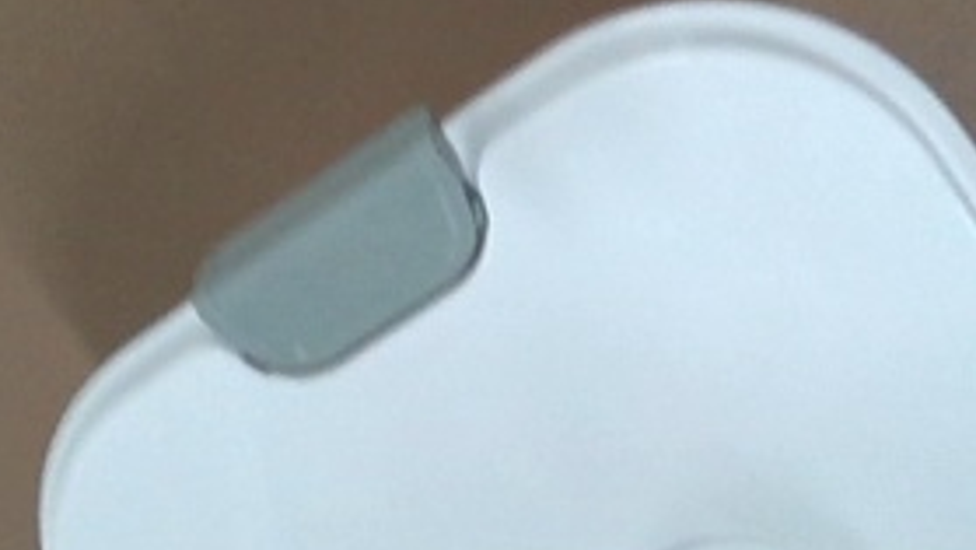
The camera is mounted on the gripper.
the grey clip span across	35 mm
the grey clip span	64 mm
